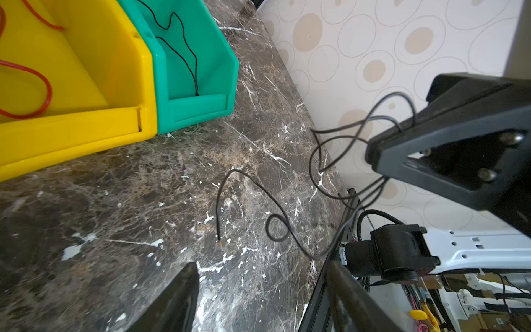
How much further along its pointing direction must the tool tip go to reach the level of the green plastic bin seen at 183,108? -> 0.139 metres
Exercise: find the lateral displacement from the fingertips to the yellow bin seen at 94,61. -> 0.150 metres to the left
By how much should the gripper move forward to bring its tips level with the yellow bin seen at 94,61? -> 0.131 metres
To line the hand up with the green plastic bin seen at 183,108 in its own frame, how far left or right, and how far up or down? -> 0.081 metres to the left, 0.050 metres up
